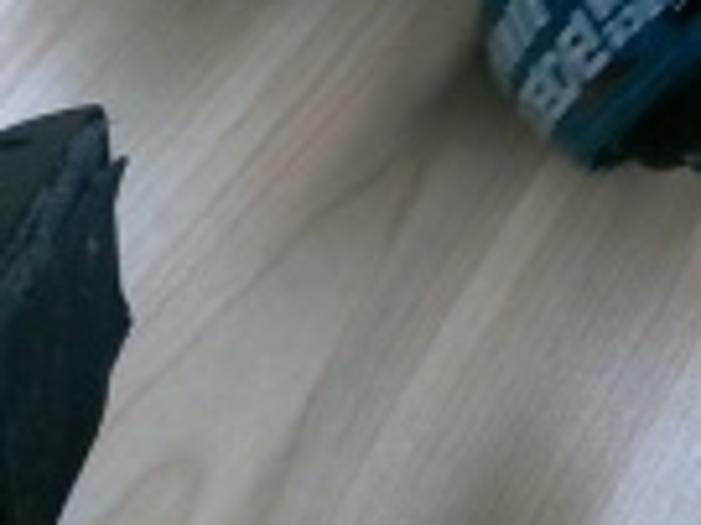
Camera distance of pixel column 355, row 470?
Approx. 134 millimeters
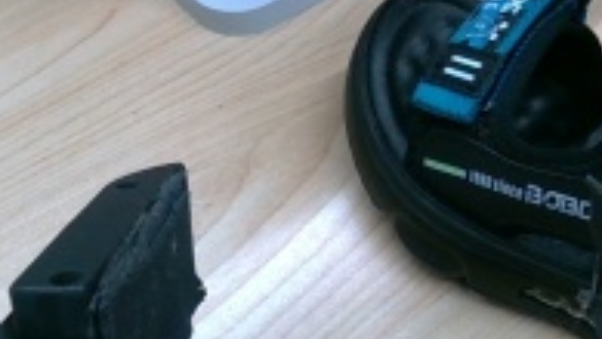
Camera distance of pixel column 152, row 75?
Approx. 264 millimeters
